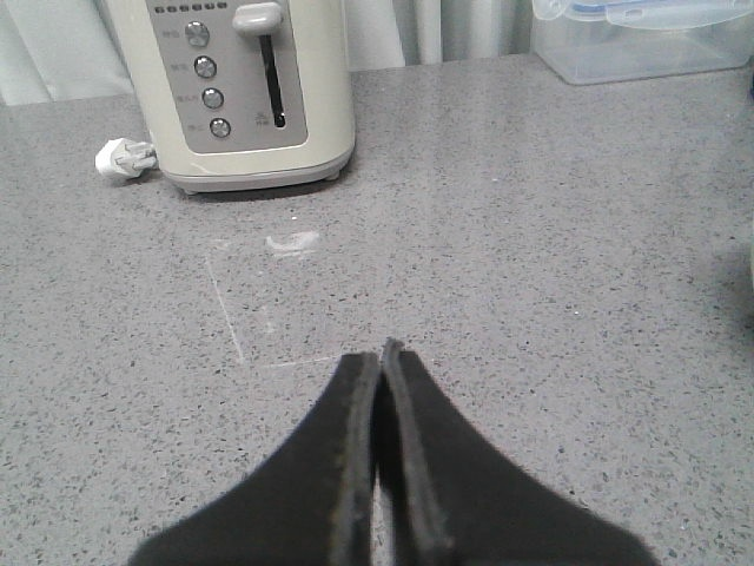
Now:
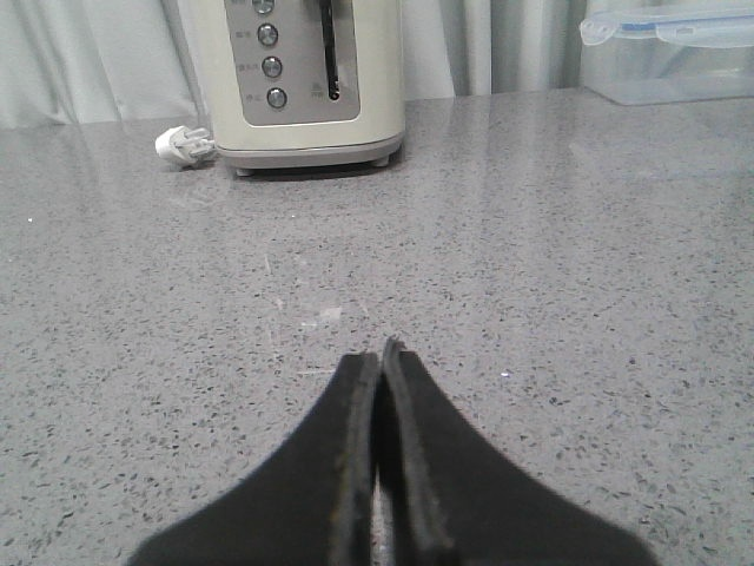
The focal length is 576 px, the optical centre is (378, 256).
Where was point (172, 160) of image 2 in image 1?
[115, 177]
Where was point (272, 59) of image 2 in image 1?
[212, 91]
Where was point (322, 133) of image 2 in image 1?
[270, 159]
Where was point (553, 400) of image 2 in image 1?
hidden
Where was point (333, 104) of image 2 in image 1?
[280, 131]
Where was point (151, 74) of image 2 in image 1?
[79, 52]
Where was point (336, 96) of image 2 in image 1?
[282, 123]
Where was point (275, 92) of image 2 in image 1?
[218, 122]
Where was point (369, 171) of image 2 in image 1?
[320, 186]
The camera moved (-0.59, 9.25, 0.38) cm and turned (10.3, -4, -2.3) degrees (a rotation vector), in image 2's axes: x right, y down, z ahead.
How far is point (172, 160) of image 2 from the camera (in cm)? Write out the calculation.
Same point in image 1: (115, 177)
Lens distortion: small
Corrected for the turn = (115, 177) rotated by (-10.3, 4, 2.3) degrees = (166, 273)
Disparity in y = 273 - 160 = 113 px
Pixels from centre = 273 - 256 = 17 px
Depth = (focal length · move down - pixels from centre · move ahead) / disparity = (576 · 9.25 - 17 · 0.38) / 113 = (5328 - 6.46) / 113 = 5321.54 / 113 = 47.1 cm
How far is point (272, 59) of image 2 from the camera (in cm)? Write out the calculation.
Same point in image 1: (212, 91)
Lens distortion: small
Corrected for the turn = (212, 91) rotated by (-10.3, 4, 2.3) degrees = (264, 195)
Disparity in y = 195 - 59 = 136 px
Pixels from centre = 195 - 256 = -61 px
Depth = (focal length · move down - pixels from centre · move ahead) / disparity = (576 · 9.25 - (-61) · 0.38) / 136 = (5328 - (-23.18)) / 136 = 5351.18 / 136 = 39.3 cm
